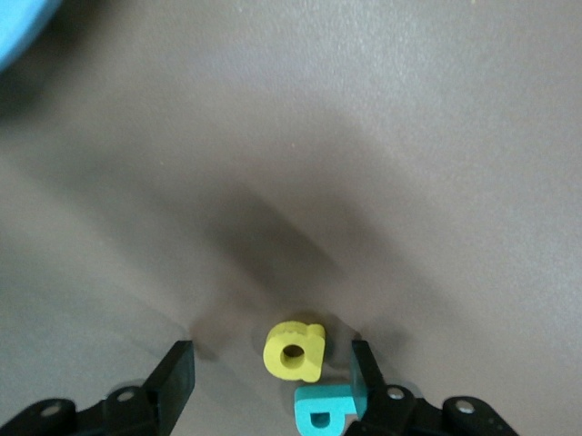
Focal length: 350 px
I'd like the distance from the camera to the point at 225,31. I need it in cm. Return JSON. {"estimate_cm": 11.6}
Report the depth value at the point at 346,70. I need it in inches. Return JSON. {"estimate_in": 4.6}
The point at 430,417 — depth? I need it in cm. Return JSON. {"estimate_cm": 10.6}
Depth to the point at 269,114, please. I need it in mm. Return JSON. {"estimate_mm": 123}
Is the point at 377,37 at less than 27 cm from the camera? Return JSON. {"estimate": true}
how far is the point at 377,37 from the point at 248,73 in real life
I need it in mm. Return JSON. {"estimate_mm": 44}
